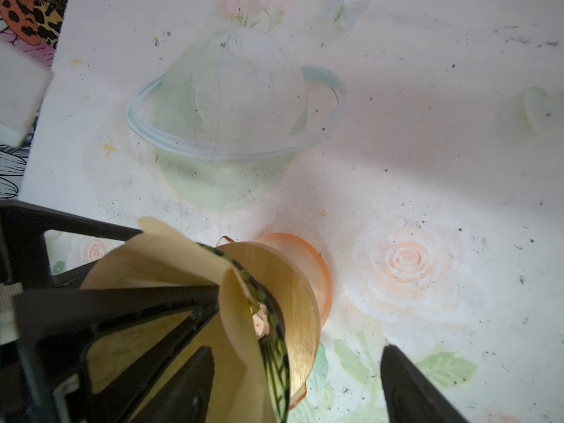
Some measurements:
Say the depth of the wooden collar at (295, 293).
(A) 8.9 centimetres (B) 21.7 centimetres (C) 5.7 centimetres (D) 13.9 centimetres
=> (D) 13.9 centimetres
Depth of the spot at pixel (199, 229) from the viewer?
(A) 51.2 centimetres (B) 15.7 centimetres (C) 28.3 centimetres (D) 92.4 centimetres
=> (C) 28.3 centimetres
Find the depth of the spot at pixel (334, 156).
(A) 12.7 centimetres (B) 23.7 centimetres
=> (B) 23.7 centimetres
